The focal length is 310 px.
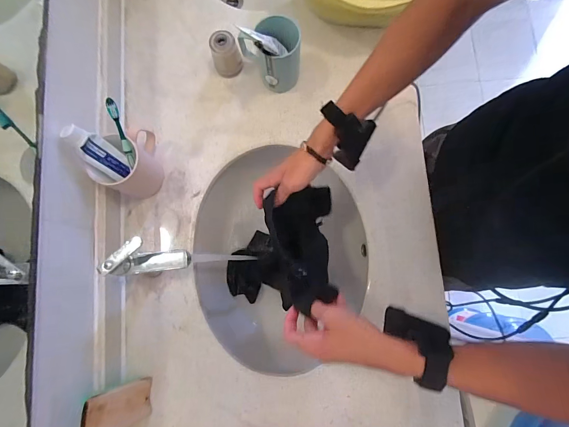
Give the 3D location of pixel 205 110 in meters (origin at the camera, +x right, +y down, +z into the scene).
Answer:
(-0.151, -0.198, 0.616)

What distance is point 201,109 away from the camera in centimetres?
61.6

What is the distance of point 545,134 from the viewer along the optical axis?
0.318 m

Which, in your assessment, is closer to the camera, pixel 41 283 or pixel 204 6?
pixel 41 283

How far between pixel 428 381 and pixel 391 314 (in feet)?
0.290

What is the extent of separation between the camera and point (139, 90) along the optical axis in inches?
24.84

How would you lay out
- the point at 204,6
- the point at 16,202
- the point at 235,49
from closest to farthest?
the point at 235,49 < the point at 204,6 < the point at 16,202

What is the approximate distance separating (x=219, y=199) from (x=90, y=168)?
265mm

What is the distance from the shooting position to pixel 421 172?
0.585m

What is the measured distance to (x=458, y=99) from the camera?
1.507 m

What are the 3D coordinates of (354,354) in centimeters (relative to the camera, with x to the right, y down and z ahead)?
(8.0, 16.0, 34.4)

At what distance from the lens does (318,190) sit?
1.929ft

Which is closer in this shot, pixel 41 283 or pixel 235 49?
pixel 41 283

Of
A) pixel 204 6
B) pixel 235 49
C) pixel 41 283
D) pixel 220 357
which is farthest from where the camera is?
pixel 204 6

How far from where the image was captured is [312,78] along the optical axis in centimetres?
62.2

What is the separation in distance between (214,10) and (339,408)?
0.809m

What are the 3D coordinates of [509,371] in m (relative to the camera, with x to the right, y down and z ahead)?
(0.222, 0.156, 0.293)

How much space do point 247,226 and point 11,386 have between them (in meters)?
0.513

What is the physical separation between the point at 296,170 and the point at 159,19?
494 mm

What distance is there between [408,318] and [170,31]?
0.698m

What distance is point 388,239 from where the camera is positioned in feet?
1.869

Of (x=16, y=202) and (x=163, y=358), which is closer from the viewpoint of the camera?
(x=163, y=358)

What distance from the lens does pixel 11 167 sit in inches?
23.51
